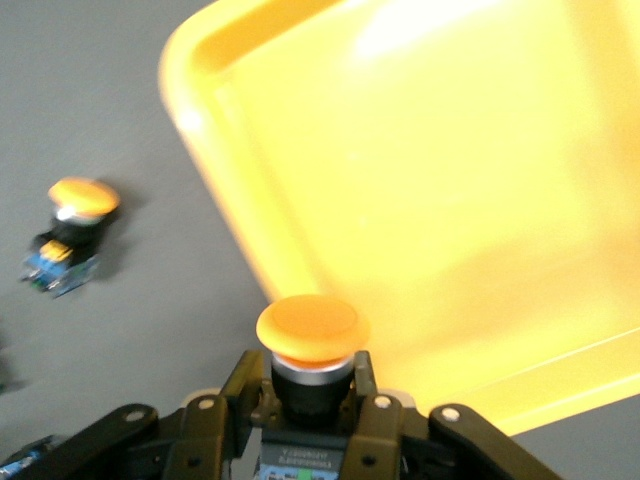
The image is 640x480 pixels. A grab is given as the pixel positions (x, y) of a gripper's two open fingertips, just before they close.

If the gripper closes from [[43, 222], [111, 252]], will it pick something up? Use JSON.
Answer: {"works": true}

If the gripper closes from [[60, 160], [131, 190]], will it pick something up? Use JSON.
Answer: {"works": false, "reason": "slips"}

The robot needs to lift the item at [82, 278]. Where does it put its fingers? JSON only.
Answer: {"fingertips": [[47, 219], [109, 251]]}

